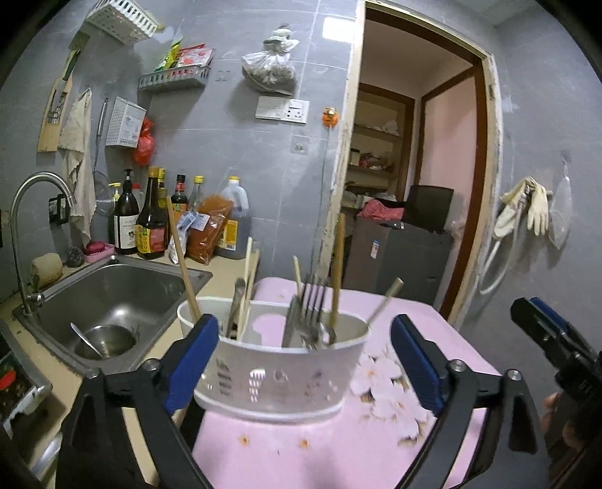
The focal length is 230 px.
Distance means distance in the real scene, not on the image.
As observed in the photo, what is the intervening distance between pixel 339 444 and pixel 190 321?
0.697 ft

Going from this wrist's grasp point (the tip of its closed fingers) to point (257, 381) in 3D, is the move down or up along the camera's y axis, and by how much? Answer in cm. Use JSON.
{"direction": "down", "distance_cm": 8.4}

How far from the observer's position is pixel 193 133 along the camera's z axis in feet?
2.210

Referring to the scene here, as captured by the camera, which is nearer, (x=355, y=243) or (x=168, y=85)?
(x=168, y=85)

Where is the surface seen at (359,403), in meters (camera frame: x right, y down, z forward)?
(0.076, 0.198, 0.252)

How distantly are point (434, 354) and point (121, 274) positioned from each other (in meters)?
0.713

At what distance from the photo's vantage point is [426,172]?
161.3cm

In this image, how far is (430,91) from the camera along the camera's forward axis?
4.630 feet

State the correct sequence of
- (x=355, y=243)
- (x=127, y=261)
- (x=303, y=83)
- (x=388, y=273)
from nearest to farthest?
(x=127, y=261) → (x=303, y=83) → (x=388, y=273) → (x=355, y=243)

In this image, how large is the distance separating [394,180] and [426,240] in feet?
3.279

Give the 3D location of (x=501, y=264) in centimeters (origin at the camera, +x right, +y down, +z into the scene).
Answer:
(91.1, 4.9, 76.5)

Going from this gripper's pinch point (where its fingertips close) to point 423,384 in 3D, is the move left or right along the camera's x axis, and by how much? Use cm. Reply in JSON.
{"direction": "right", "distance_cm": 4.7}

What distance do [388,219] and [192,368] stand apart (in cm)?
181.7

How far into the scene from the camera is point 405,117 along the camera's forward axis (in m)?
1.732

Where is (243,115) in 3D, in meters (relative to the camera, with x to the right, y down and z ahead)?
(-0.199, -0.469, 0.665)

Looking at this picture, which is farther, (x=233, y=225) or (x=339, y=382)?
(x=233, y=225)

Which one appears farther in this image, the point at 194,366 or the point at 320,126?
the point at 320,126

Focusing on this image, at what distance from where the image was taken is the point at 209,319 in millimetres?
100

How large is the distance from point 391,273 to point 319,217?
66.6 centimetres

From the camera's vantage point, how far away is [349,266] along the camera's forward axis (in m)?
1.656

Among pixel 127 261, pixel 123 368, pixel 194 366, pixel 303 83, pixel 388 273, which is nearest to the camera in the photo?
pixel 194 366

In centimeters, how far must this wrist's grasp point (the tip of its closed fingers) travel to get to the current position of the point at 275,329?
13.5

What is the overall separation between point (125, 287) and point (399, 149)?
88.38 inches

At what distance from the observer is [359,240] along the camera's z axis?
60.16 inches

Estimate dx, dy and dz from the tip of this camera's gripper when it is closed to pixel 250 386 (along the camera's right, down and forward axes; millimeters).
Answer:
(-49, 92, 62)

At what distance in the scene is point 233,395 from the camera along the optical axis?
19.9cm

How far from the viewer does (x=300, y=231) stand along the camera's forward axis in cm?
78.7
